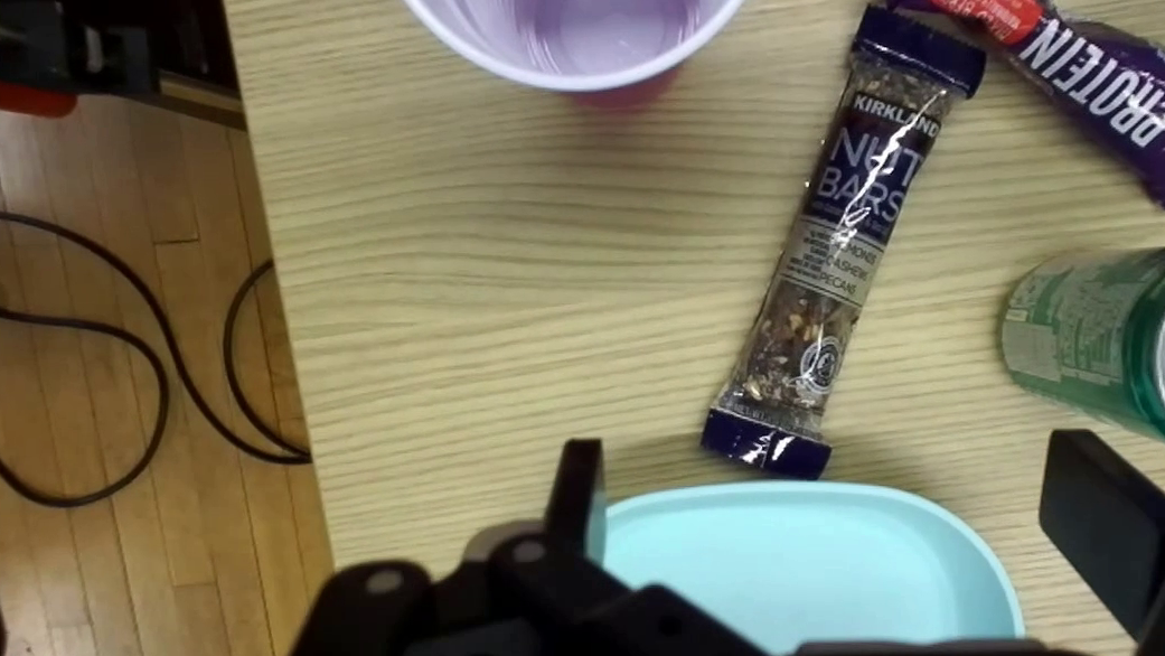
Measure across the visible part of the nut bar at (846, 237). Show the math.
Physical size: about 16.7 cm
Opposite edges: (757, 468), (929, 25)
Size in the image = sqrt((929 - 757)^2 + (468 - 25)^2) = 475 px
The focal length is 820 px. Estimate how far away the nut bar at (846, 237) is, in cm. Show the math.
Distance = focal length * physical size / size in the image = 820 * 16.7 / 475 = 28.8 cm
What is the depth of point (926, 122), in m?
0.28
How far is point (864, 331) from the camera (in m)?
0.31
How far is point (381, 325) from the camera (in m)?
0.31
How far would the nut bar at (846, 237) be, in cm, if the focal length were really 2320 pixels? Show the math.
Distance = focal length * physical size / size in the image = 2320 * 16.7 / 475 = 81.6 cm
